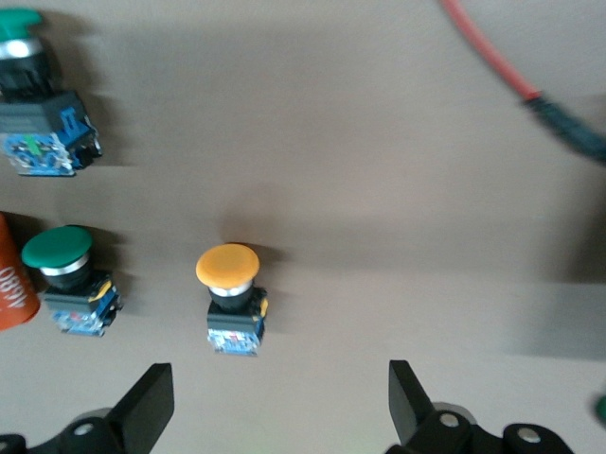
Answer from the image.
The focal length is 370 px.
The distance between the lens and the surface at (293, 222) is 23.1 cm.
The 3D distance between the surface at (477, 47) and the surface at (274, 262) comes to 16.8 cm.
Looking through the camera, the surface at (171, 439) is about 39.5 cm away.
